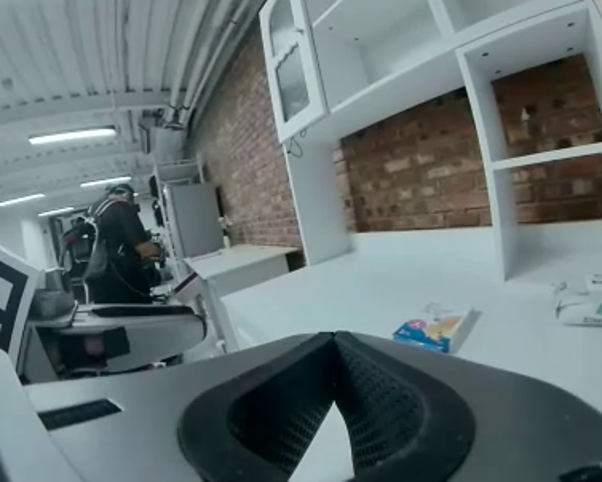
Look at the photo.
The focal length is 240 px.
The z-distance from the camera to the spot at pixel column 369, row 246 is 97.1 centimetres.
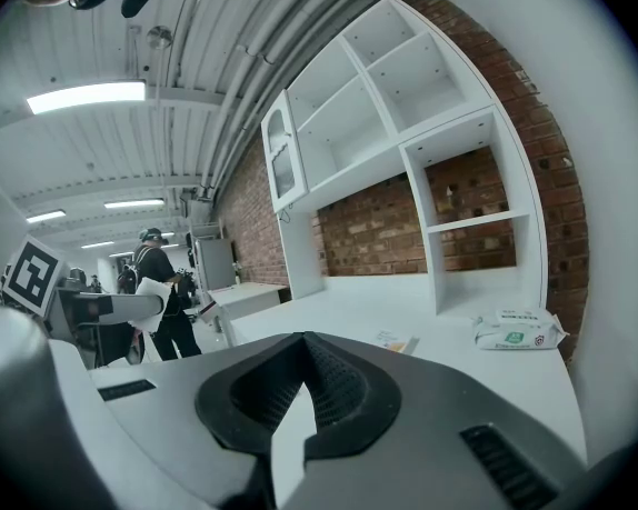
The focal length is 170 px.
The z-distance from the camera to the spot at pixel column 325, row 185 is 62.8 centimetres.
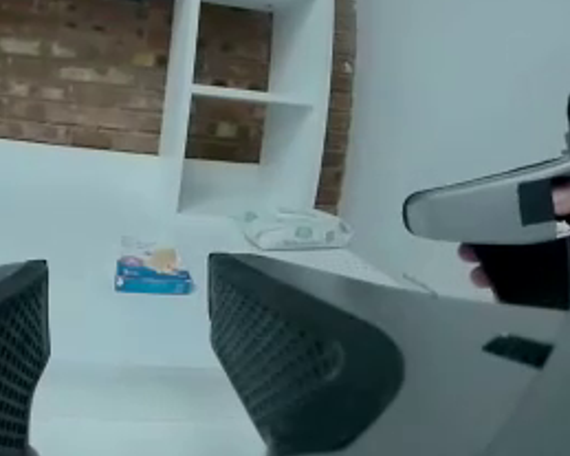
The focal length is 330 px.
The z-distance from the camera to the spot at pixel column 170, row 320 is 34.6 centimetres.
